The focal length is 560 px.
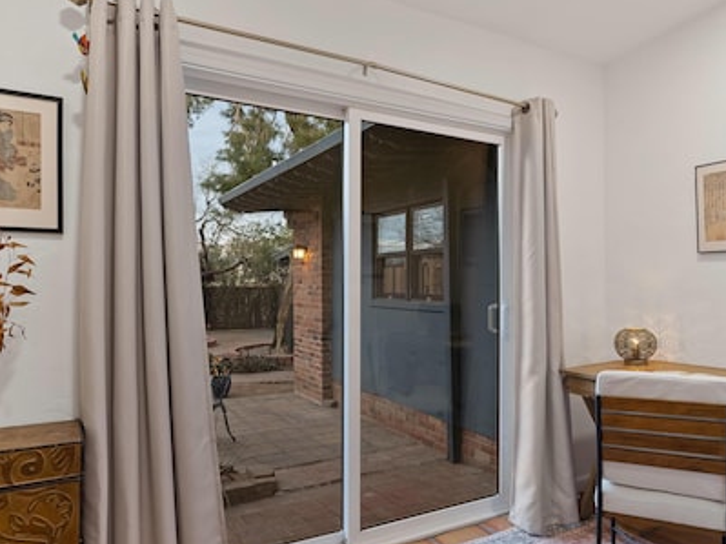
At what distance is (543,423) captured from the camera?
2837 millimetres

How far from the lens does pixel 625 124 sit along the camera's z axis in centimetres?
335

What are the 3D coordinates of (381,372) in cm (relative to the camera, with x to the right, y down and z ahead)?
(10, 52, 289)

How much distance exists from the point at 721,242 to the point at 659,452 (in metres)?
1.34

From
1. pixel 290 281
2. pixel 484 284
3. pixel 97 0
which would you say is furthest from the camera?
pixel 484 284

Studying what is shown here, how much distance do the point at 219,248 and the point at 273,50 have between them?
891 mm

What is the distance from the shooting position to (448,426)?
3157 mm

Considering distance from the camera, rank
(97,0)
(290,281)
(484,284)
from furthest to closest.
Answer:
(484,284) → (290,281) → (97,0)

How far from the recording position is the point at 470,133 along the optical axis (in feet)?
10.1

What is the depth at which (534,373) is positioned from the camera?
2855 mm

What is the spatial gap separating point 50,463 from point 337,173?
1.67 m

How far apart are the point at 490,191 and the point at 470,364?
1015 mm

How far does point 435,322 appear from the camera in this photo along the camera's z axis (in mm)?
3104

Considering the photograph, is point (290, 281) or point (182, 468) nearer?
point (182, 468)

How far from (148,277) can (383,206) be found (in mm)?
1237

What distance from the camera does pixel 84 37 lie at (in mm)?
2078

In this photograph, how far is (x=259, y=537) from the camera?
258cm

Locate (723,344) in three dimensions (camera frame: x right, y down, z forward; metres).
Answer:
(1.88, 0.38, 2.79)

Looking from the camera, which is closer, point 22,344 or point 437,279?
point 22,344

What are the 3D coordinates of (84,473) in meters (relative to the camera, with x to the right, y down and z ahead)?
(-0.94, 0.69, 1.98)

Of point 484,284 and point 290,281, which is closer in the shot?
point 290,281

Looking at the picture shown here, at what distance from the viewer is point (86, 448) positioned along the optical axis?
1.99 metres

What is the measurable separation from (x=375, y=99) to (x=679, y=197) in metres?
1.78
